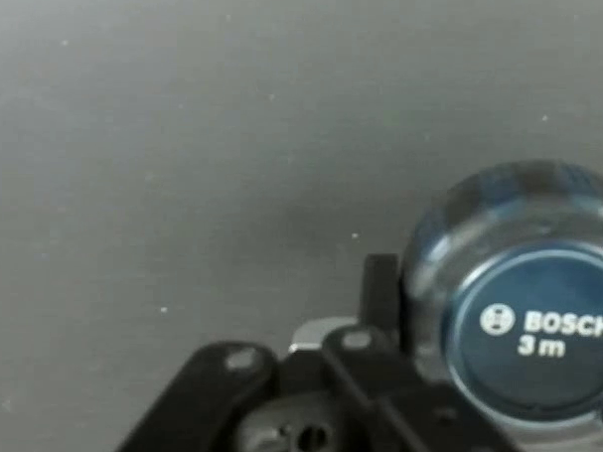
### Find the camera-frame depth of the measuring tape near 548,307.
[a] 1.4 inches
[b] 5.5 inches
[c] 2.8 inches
b

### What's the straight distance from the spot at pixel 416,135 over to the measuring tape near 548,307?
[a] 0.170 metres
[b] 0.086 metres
b

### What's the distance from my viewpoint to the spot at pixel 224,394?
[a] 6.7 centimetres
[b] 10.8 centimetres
b

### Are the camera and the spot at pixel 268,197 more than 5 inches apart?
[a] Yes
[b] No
a

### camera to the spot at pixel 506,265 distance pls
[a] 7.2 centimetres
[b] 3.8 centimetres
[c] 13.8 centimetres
c

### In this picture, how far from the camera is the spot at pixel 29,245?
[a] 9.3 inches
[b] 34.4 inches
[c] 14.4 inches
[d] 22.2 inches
a

